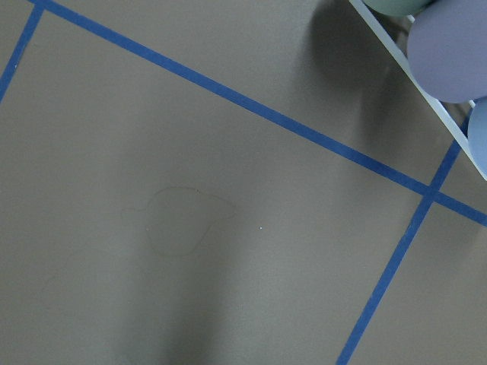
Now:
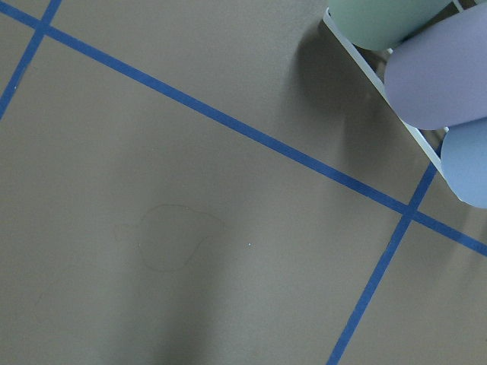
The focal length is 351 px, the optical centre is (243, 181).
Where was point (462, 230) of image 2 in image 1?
out of view
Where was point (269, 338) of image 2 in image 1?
[282, 325]
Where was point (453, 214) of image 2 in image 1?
[478, 196]
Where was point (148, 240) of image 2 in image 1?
[156, 224]
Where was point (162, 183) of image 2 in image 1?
[169, 165]
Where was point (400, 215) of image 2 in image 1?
[421, 197]
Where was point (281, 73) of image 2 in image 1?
[294, 46]
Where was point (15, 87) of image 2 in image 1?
[15, 66]
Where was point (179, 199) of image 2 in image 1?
[187, 181]
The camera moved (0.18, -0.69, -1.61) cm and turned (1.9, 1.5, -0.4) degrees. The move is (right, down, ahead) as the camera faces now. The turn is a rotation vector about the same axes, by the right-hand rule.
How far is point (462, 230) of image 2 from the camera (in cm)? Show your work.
Match in image 1: out of view, so can't triangulate
Depth ≈ 33.4 cm
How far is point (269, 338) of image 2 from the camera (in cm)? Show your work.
Match in image 1: (282, 325)
Lens distortion: small
Without the rotation = (282, 325) rotated by (-1.9, -1.5, 0.4) degrees = (272, 339)
Shift in x = 272 - 269 = 3 px, too small to triangulate
Depth ≈ 33.6 cm
